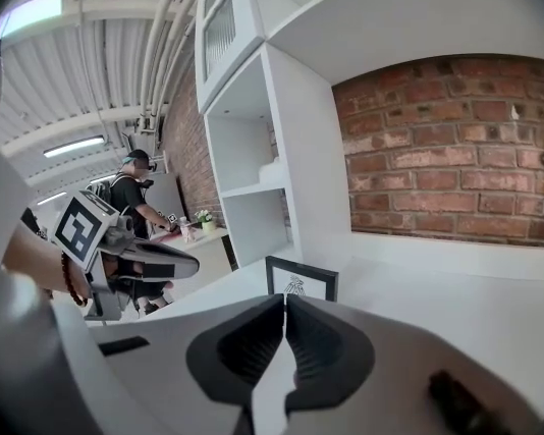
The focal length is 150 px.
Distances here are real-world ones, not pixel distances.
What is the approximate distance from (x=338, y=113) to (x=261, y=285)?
57.0cm

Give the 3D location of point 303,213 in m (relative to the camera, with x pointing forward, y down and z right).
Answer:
(0.254, -0.007, 0.052)

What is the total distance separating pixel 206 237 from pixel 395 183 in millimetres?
1121

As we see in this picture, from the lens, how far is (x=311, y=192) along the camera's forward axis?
267mm

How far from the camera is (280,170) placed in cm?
40.4

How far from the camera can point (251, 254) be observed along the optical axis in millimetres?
511

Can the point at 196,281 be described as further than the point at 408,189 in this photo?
Yes

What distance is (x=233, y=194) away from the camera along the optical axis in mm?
376

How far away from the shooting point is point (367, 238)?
0.380m

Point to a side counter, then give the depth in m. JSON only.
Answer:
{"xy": [201, 236], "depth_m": 1.122}

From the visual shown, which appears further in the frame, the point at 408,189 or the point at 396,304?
the point at 408,189

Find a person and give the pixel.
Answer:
(136, 195)

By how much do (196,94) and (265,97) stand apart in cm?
129.8

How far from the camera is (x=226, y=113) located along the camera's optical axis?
40.1cm

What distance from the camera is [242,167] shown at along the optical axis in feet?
1.565

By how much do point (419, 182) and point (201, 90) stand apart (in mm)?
663

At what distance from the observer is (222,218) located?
4.155ft

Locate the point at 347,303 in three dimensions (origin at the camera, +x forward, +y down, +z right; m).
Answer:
(0.268, 0.176, 0.153)

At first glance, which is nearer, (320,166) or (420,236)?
(320,166)
